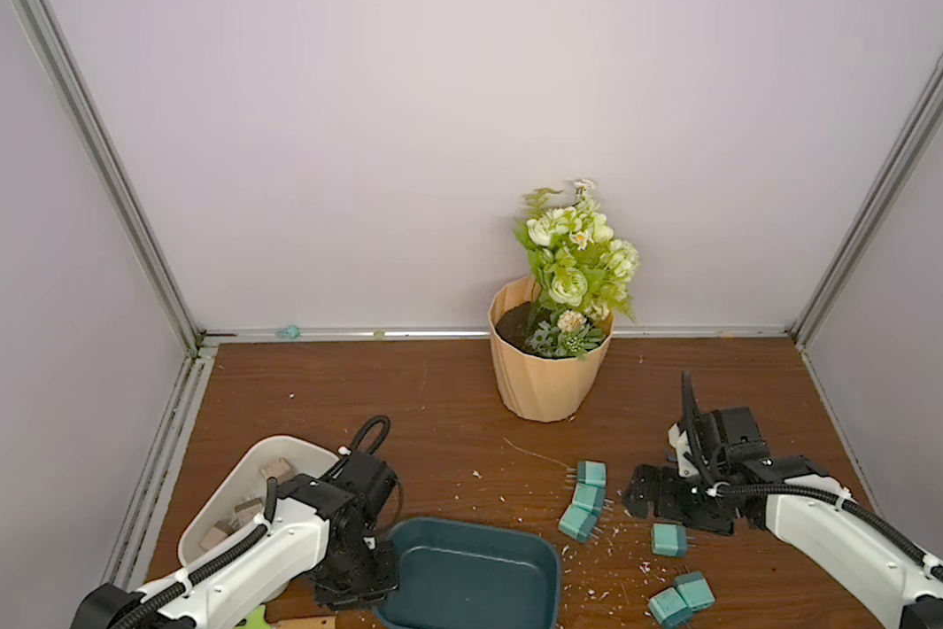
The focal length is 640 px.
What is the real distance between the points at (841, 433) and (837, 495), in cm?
67.8
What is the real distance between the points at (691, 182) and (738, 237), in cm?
15.2
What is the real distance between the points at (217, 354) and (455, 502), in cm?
56.8
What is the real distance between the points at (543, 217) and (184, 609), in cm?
70.3
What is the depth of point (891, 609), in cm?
48.6
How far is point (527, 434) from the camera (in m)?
1.09
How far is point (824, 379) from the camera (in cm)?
122.2
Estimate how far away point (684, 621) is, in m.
0.86
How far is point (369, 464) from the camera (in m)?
0.73
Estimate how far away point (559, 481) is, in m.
1.03
